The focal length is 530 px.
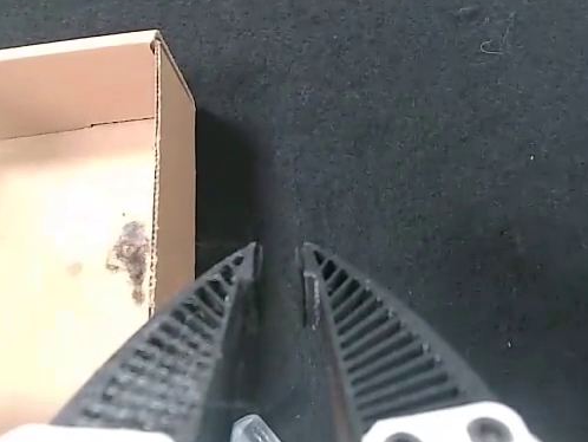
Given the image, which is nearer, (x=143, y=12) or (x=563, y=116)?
(x=563, y=116)

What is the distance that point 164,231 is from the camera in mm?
187

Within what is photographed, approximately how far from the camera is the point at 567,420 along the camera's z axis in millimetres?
185

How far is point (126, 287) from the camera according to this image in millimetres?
224

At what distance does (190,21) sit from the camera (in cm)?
27.8

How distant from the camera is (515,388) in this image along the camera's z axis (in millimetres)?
191

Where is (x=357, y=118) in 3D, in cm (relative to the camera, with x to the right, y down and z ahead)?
(2.9, -4.7, 24.1)

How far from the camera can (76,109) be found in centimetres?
24.8

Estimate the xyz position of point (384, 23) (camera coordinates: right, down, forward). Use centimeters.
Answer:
(4.5, -9.8, 25.9)

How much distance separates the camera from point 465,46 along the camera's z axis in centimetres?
24.6

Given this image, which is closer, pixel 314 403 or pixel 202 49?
pixel 314 403

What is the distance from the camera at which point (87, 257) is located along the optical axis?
0.232 meters

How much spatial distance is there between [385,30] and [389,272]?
0.122 meters

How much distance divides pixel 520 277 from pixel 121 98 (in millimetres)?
184

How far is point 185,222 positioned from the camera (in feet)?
0.713

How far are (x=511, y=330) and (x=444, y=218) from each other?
0.050 metres

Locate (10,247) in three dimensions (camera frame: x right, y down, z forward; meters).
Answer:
(-0.124, 0.011, 0.241)

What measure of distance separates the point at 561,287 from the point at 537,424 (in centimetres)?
5.0

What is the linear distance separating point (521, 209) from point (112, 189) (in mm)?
176
